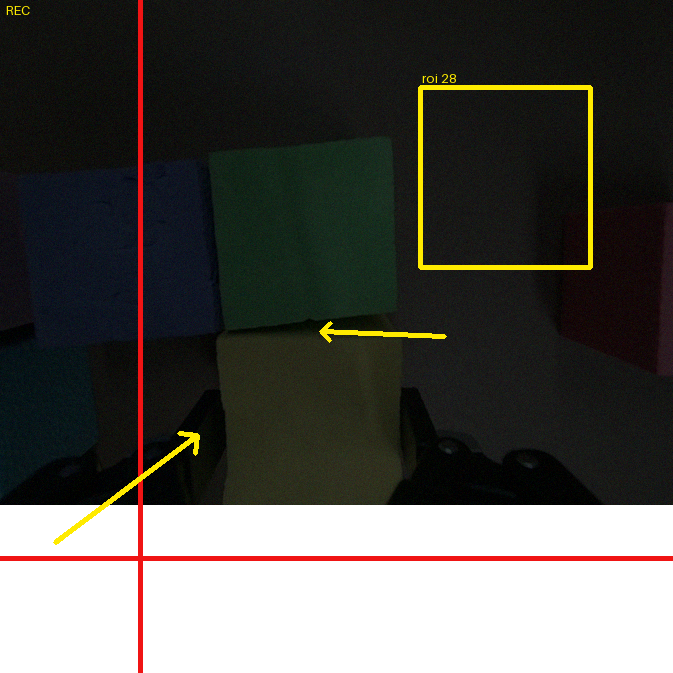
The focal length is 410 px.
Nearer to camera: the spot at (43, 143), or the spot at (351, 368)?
The spot at (351, 368).
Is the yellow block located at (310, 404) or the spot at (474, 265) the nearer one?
The yellow block located at (310, 404).
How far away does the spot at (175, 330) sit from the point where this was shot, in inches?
5.4 in.
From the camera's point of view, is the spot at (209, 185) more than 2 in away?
Yes.
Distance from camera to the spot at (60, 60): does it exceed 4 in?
Yes.
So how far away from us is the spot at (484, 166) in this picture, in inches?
7.7 in.
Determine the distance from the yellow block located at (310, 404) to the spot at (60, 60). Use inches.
7.7 in.
